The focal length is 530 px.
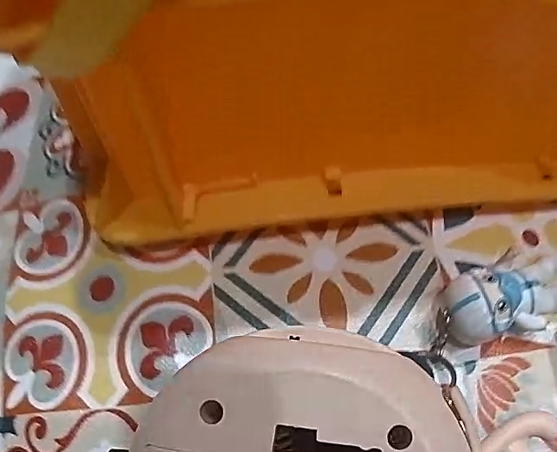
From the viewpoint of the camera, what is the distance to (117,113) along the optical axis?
0.532ft

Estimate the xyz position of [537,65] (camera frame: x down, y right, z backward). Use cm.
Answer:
(-5.7, 8.5, -15.8)

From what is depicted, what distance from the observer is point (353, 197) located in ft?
0.683

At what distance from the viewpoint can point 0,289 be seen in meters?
0.213

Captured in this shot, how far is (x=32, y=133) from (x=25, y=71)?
2.38 inches

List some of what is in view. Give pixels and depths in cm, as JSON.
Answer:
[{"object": "orange basket", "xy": [391, 79], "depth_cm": 16.4}]

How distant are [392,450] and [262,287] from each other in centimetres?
12.9

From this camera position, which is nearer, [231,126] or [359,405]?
[359,405]

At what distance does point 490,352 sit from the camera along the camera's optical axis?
0.617 ft

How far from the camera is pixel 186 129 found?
0.580 ft

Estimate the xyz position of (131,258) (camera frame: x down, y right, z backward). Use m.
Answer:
(0.013, -0.062, -0.217)

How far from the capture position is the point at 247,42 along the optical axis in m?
0.141

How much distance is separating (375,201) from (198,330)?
85mm

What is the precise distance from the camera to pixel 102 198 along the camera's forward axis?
0.198 meters

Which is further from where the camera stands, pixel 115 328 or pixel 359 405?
pixel 115 328

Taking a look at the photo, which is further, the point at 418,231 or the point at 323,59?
the point at 418,231

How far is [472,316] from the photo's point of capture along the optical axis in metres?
0.172

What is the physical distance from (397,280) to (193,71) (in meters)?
0.113
